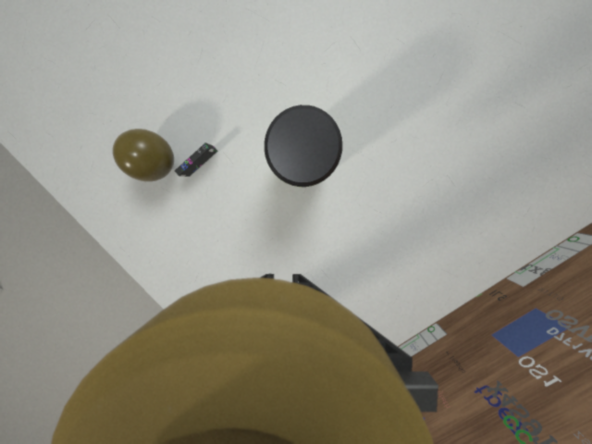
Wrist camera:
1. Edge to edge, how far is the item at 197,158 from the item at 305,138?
84 mm
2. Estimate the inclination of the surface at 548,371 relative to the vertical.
0°
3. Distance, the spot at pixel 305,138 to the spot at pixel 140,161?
197 mm
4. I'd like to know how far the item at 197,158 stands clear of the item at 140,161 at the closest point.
5 mm
